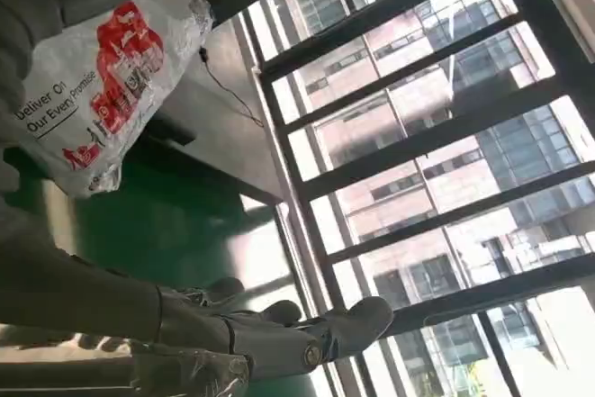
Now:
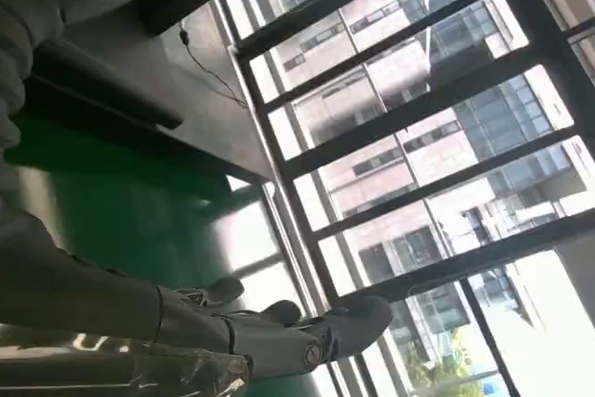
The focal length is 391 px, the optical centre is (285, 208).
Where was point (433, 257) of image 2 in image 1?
[451, 286]
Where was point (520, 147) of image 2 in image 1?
[545, 178]
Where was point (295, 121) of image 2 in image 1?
[315, 143]
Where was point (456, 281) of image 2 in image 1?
[474, 313]
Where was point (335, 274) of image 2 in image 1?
[348, 299]
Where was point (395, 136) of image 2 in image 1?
[415, 162]
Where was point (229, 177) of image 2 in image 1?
[242, 196]
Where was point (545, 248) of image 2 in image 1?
[569, 284]
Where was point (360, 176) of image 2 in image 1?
[378, 201]
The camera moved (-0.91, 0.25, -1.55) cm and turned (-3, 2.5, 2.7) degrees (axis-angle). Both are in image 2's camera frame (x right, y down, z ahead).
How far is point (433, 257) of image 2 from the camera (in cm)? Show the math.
In image 1: (451, 286)
Lens distortion: small
With the camera's turn undone = (451, 286) rotated by (3, -2.5, -2.7) degrees = (433, 256)
Disparity in y = 256 - 257 = -1 px, too small to triangulate
Depth by eye ≈ 306.0 cm
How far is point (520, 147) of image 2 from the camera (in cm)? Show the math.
In image 1: (545, 178)
Lens distortion: small
With the camera's turn undone = (545, 178) rotated by (3, -2.5, -2.7) degrees = (520, 147)
Disparity in x = 520 - 520 = 0 px, too small to triangulate
Depth by eye ≈ 286.8 cm
